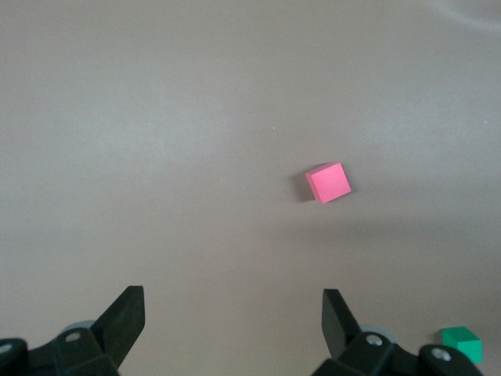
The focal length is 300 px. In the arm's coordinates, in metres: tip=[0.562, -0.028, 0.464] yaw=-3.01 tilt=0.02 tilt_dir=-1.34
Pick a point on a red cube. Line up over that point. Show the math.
Red cube: at (329, 181)
Spot straight below the gripper: (248, 205)
Offset right in the image ≈ 0.153 m
Offset up in the image ≈ 0.049 m
Image right, in the arm's axes = (cos(yaw), sin(yaw)) = (cos(-3.01), sin(-3.01)) = (-0.991, -0.131)
Image up, in the arm's axes = (-sin(yaw), cos(yaw)) = (0.131, -0.991)
Move = offset right · image right + offset up · image up = 0.153 · (-0.991, -0.131) + 0.049 · (0.131, -0.991) = (-0.145, -0.069) m
Goal = tip + move = (0.562, -0.028) + (-0.145, -0.069) = (0.417, -0.097) m
Distance to move = √((-0.145)² + (-0.069)²) = 0.161 m
Lined up already (within 0.02 m)? 0.161 ≥ 0.02, so no
